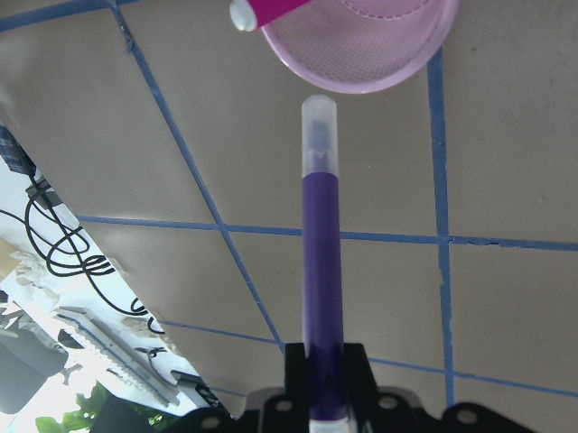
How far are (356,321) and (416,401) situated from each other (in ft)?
1.35

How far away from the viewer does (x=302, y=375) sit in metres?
0.13

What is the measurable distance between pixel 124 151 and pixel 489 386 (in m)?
0.52

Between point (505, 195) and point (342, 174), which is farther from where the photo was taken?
point (342, 174)

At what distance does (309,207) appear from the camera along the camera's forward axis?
0.563 ft

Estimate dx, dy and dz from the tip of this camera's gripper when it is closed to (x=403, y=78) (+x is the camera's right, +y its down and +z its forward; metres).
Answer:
(0.039, -0.122, 0.032)

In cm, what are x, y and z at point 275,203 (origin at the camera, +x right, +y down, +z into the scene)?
(-1.8, -1.2, 42.2)

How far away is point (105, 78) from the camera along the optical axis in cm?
38.3

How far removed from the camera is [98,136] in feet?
1.45

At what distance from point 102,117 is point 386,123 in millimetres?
284

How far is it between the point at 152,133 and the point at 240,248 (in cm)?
16.5

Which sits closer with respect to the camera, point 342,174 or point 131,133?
point 342,174

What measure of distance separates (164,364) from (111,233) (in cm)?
63.2

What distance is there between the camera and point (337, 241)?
0.17 meters

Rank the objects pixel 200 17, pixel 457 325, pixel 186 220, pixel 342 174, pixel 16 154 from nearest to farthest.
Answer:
pixel 200 17
pixel 342 174
pixel 457 325
pixel 186 220
pixel 16 154

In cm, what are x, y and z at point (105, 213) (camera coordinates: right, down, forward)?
(-24.4, -0.3, 54.2)

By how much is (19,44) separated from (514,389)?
65.5cm

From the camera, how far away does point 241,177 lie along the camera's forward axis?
41.2 centimetres

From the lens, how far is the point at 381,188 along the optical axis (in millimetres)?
363

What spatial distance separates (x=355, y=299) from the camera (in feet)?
1.60

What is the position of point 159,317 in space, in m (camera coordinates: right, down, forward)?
(-0.229, 0.176, 0.716)

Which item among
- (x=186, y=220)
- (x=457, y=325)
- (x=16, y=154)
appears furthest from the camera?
(x=16, y=154)

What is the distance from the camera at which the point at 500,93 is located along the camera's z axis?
27.6 centimetres

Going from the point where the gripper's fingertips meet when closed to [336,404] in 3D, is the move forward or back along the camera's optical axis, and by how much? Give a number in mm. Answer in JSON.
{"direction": "back", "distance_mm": 19}

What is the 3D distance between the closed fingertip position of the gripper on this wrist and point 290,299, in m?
0.38

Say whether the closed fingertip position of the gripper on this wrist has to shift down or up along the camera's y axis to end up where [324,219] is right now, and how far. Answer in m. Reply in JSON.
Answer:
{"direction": "up", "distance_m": 0.057}

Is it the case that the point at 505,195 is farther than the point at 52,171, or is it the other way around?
the point at 52,171
